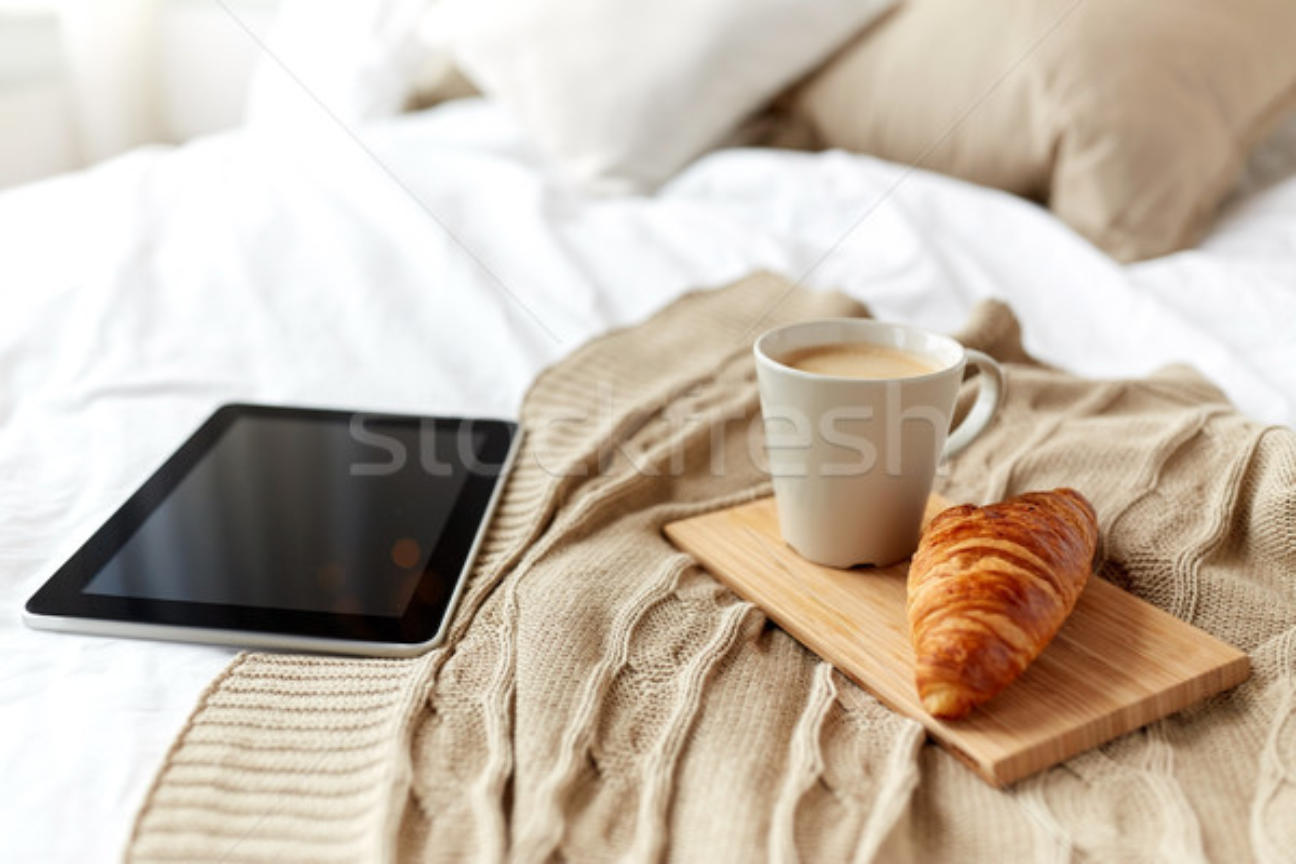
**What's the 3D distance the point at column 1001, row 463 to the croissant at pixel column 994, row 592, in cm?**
20 centimetres

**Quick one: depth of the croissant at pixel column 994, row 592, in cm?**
67 centimetres

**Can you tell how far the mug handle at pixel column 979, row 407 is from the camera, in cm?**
81 centimetres

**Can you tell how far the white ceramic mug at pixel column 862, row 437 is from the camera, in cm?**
74 centimetres

